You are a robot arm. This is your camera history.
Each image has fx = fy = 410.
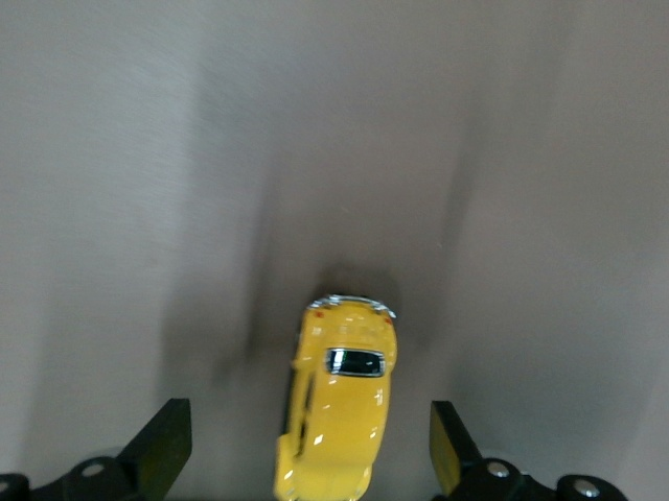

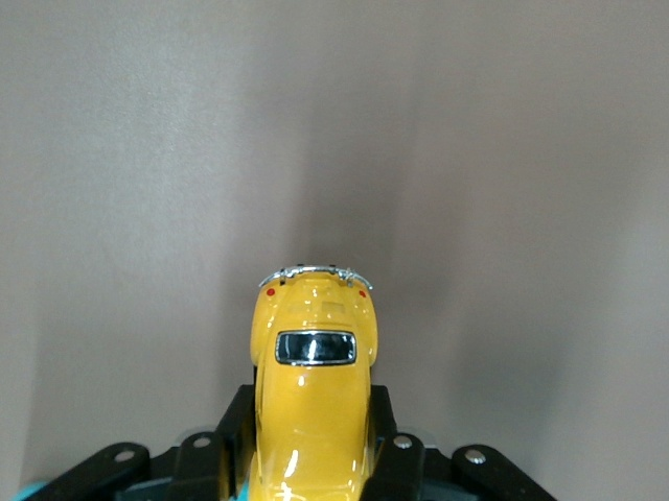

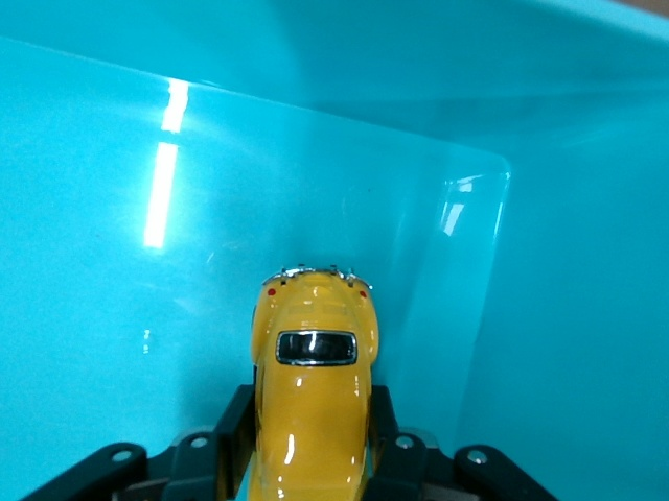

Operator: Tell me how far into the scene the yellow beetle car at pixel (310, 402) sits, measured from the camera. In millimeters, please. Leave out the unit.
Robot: 129
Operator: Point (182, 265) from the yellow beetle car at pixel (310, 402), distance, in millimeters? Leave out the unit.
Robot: 82
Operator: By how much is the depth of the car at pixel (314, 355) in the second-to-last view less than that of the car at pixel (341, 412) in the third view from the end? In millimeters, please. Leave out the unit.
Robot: 42
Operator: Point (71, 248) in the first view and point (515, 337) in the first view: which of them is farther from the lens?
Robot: point (515, 337) in the first view
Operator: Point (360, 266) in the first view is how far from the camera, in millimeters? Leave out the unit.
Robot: 196
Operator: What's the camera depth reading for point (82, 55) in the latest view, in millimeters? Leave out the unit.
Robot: 155
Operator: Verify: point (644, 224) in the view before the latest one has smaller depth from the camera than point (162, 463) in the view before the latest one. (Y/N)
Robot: N
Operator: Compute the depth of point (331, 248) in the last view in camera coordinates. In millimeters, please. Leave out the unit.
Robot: 181
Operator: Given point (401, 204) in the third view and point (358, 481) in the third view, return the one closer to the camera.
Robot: point (358, 481) in the third view
